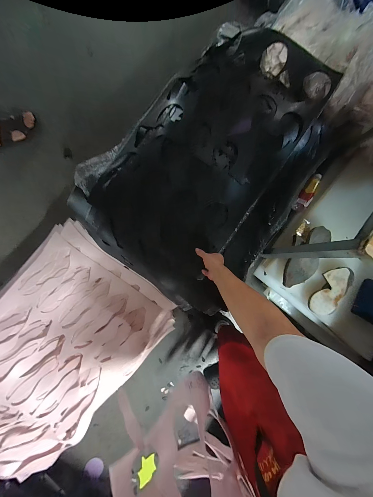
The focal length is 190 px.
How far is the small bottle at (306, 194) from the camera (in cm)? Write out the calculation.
Opposite edges: (320, 174), (295, 211)
True size: about 18.9 cm
Apparent size = sqrt((320 - 295)^2 + (211 - 174)^2) = 45 px
Distance = focal length * true size / apparent size = 190 * 18.9 / 45 = 79.8 cm
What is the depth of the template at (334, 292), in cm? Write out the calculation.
Opposite edges: (343, 267), (317, 315)
True size: about 21.8 cm
Apparent size = sqrt((343 - 317)^2 + (315 - 267)^2) = 55 px
Distance = focal length * true size / apparent size = 190 * 21.8 / 55 = 75.3 cm
